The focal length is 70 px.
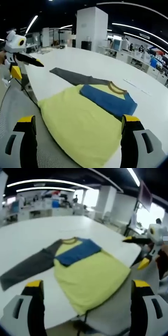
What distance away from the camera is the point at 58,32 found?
4.862 meters

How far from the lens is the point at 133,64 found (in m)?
3.785

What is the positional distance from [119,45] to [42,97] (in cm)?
250.2

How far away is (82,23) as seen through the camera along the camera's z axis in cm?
240.0

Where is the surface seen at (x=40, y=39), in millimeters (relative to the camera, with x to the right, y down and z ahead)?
(-3442, -3590, 4451)

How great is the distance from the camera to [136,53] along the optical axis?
1748 millimetres

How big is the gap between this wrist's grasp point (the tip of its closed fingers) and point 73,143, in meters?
0.146

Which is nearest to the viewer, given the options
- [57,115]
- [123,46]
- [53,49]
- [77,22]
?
[57,115]

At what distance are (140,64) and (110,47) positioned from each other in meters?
2.933

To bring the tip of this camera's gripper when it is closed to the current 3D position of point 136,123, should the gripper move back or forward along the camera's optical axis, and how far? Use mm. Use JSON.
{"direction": "back", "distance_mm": 62}

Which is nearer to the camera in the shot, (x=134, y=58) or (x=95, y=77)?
(x=95, y=77)

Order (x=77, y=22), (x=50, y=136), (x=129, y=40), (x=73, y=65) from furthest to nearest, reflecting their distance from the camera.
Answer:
(x=129, y=40) → (x=77, y=22) → (x=73, y=65) → (x=50, y=136)

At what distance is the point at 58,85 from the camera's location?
0.422m

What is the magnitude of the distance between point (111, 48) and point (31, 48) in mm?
5190

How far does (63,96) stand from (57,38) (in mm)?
6496

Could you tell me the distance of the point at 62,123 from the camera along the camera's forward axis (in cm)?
23.5

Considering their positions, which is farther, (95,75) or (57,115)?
(95,75)

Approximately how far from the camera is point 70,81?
1.493 ft

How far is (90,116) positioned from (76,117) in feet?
0.182

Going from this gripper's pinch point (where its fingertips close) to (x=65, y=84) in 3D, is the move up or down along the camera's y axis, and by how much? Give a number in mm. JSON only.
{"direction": "up", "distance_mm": 53}

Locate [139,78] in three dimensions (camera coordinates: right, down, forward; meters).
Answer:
(0.586, -0.057, 0.613)

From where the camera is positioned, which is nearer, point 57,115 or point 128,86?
point 57,115

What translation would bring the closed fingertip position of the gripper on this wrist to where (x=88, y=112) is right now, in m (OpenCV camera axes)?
(0.020, 0.062, 0.160)

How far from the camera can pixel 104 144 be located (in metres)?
0.179

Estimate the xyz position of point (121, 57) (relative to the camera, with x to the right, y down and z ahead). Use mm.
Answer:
(1231, -877, 2122)

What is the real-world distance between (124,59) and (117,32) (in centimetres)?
462.7

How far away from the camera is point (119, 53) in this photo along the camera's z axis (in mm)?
2092
